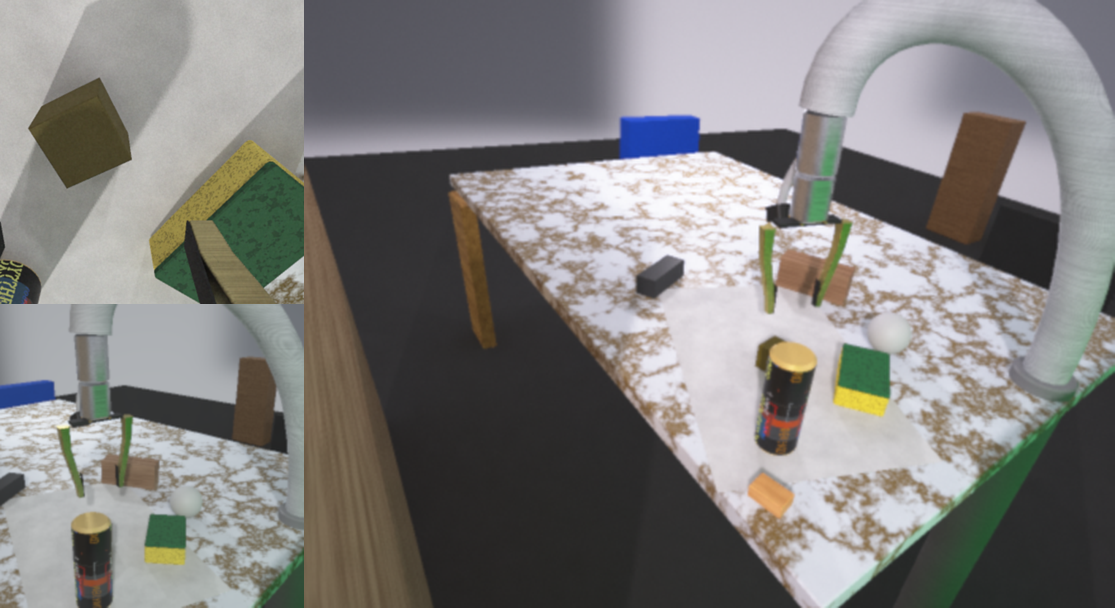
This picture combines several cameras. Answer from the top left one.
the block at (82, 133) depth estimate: 16.9 cm.
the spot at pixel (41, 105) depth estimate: 20.1 cm.
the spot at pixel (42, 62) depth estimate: 19.0 cm.
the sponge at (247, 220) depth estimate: 20.8 cm.
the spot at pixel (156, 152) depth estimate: 22.4 cm.
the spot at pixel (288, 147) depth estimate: 23.4 cm.
